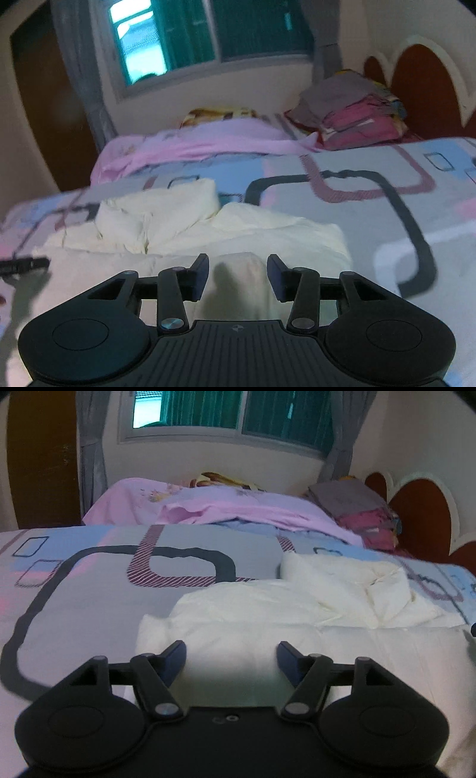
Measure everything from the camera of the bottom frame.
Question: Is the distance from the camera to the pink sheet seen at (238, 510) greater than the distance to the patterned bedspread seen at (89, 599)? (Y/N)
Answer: Y

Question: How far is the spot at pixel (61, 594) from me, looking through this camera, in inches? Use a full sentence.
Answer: The estimated depth of the spot at pixel (61, 594) from the camera is 8.2 in.

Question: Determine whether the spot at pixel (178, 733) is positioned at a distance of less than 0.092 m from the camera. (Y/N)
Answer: Y

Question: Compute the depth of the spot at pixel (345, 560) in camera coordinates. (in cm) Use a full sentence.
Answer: From where the picture was taken, the spot at pixel (345, 560) is about 28.7 cm away.

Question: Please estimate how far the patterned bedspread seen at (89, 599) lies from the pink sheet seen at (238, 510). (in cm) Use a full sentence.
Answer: The segment joining the patterned bedspread seen at (89, 599) and the pink sheet seen at (238, 510) has a length of 39.9 cm.

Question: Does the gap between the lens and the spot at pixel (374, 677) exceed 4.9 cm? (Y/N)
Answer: Y

